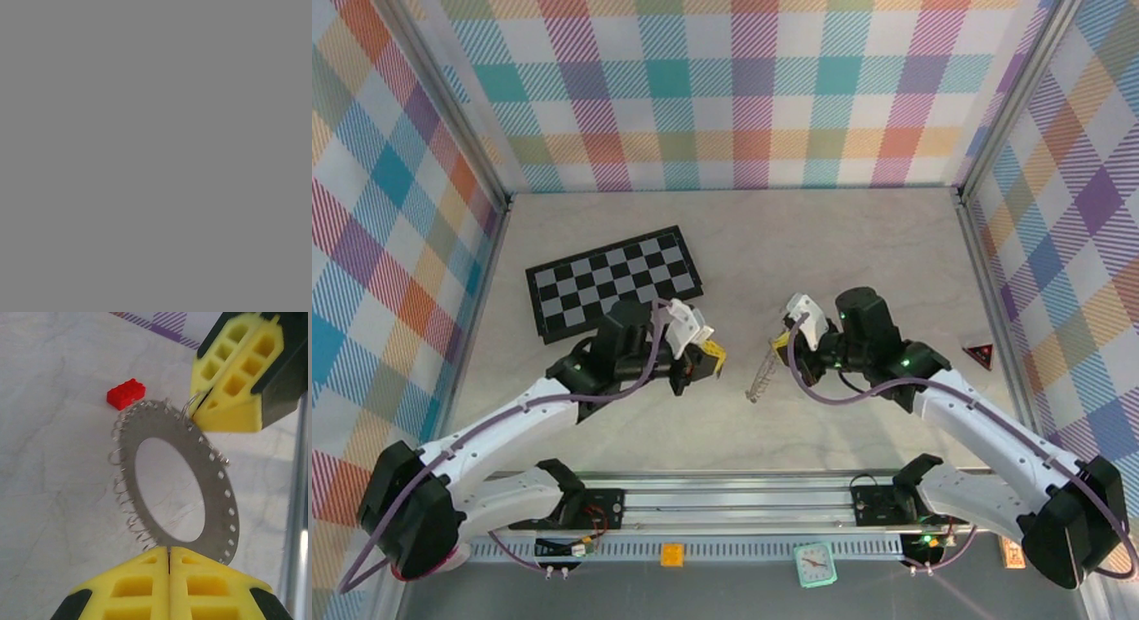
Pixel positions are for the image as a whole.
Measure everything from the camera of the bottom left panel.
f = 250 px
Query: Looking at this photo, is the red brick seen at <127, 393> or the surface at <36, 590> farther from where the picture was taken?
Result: The red brick seen at <127, 393>
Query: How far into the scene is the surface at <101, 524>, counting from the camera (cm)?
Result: 29.1 centimetres
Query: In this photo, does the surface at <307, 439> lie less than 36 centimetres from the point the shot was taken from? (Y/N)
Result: N
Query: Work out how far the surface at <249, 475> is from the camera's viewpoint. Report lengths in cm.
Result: 38.0 centimetres
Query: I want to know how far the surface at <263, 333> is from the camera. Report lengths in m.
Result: 0.123 metres
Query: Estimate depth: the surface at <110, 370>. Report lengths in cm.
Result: 48.1 centimetres
